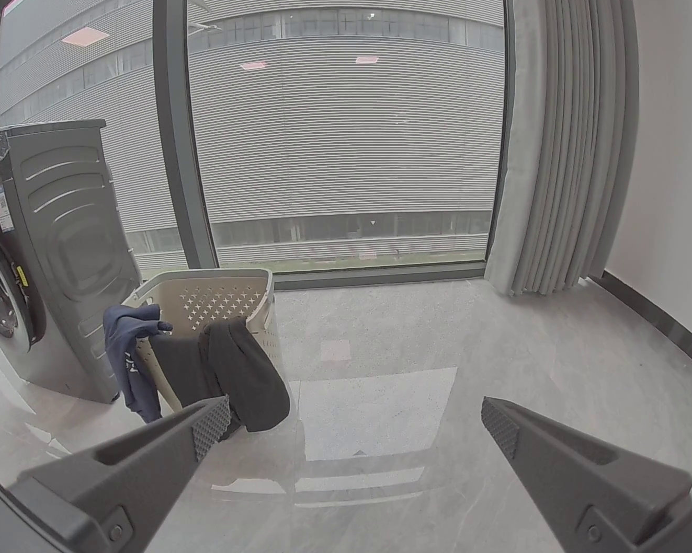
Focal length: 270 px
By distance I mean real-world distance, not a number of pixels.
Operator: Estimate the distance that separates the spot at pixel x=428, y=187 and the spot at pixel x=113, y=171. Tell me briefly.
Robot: About 152.1 cm apart.
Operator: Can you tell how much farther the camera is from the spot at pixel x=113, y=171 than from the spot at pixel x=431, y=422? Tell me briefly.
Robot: About 34.8 cm further away.
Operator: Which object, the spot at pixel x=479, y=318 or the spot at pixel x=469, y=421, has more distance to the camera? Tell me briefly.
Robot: The spot at pixel x=479, y=318 is further.
